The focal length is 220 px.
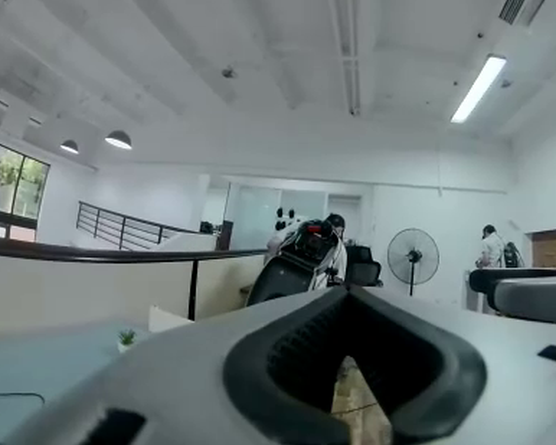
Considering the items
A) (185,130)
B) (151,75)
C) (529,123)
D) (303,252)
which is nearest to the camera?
(303,252)

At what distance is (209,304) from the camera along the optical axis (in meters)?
1.512

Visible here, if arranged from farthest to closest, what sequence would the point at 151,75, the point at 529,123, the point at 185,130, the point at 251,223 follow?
the point at 251,223 → the point at 185,130 → the point at 151,75 → the point at 529,123

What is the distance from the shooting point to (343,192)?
17.069ft

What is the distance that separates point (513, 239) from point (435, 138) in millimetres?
2196

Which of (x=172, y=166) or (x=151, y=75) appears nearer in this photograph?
(x=151, y=75)

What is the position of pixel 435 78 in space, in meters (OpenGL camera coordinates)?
(2.089, 1.962, -2.011)

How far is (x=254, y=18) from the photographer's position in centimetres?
208.5

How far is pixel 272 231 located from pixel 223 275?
4.285m

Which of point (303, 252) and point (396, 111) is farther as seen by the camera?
point (396, 111)

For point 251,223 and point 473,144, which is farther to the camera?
point 251,223

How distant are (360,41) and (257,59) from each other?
177.7 cm

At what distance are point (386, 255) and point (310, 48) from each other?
11.014ft

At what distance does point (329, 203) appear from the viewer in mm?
5558

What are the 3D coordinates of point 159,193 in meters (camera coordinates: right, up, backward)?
(-2.952, 0.613, -5.339)

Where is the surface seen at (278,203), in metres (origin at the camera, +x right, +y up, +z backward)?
(0.011, 0.501, -5.957)

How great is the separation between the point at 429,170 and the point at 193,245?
3968mm

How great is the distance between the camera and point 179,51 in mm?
2873

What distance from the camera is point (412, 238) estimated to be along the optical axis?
271.6 centimetres

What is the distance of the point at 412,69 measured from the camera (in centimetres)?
205.0

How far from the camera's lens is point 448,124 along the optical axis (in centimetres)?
267.6

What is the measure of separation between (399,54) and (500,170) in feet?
8.629

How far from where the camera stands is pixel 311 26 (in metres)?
2.032
